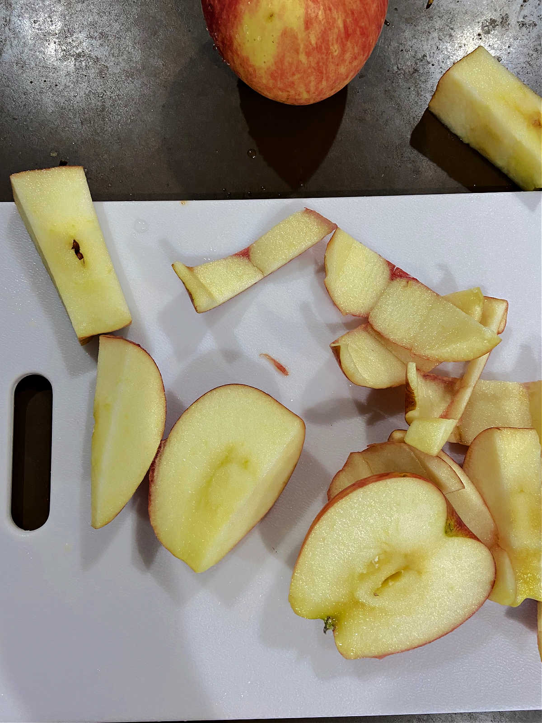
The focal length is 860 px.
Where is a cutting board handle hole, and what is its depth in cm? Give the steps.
Location: (31, 452)
Edge pixels: (30, 528), (34, 374)
Size in the image = sqrt((34 - 30)^2 + (528 - 374)^2) = 154 px
Physical size ≈ 6.2 cm
Depth = focal length * physical size / size in the image = 860 * 6.2 / 154 = 34.6 cm
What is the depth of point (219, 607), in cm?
32.9
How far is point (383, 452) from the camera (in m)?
0.319
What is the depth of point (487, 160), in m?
0.361
